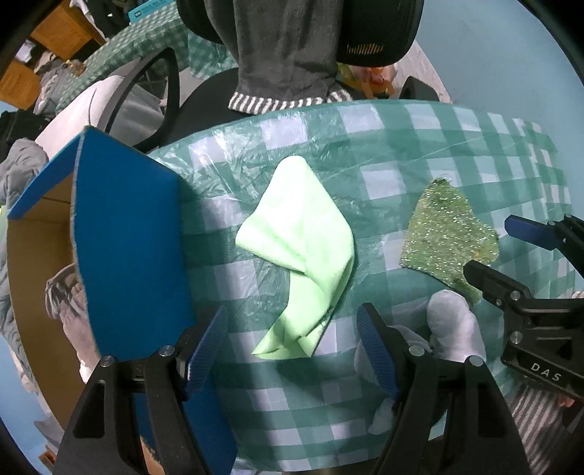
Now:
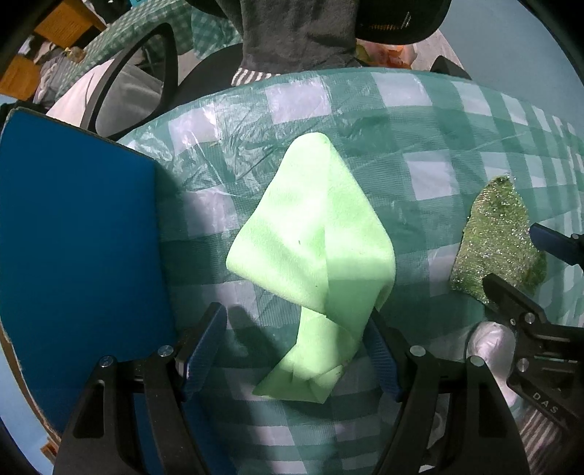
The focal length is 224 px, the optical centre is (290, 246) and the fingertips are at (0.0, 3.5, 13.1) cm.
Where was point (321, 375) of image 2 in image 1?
[307, 333]
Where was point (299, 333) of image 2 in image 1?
[288, 299]
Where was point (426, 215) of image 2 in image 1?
[378, 209]
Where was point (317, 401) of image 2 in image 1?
[305, 355]
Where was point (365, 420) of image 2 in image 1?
[347, 381]
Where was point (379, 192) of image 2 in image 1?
[342, 195]
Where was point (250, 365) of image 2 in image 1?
[250, 329]
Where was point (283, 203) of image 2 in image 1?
[274, 205]
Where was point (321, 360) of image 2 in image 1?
[304, 317]
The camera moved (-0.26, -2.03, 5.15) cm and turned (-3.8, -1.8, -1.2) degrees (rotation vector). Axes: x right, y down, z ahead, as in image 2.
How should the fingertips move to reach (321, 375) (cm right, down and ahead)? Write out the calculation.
Same point in image 1: (307, 333)
Lens distortion: too large to triangulate
Estimated depth ≈ 11.6 cm
Right of the camera ≈ 1.8 cm
Down from the camera ≈ 7.6 cm
Offset = (right, down, depth) − fingertips = (1.8, 7.6, 11.6) − (0.0, 3.5, 13.1) = (1.8, 4.1, -1.5) cm
Between the fingers? no
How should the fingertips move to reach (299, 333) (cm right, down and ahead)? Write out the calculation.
Same point in image 1: (288, 299)
Lens distortion: too large to triangulate
Estimated depth ≈ 12.2 cm
Right of the camera ≈ 0.5 cm
Down from the camera ≈ 5.0 cm
Offset = (right, down, depth) − fingertips = (0.5, 5.0, 12.2) − (0.0, 3.5, 13.1) = (0.5, 1.5, -0.9) cm
Between the fingers? maybe
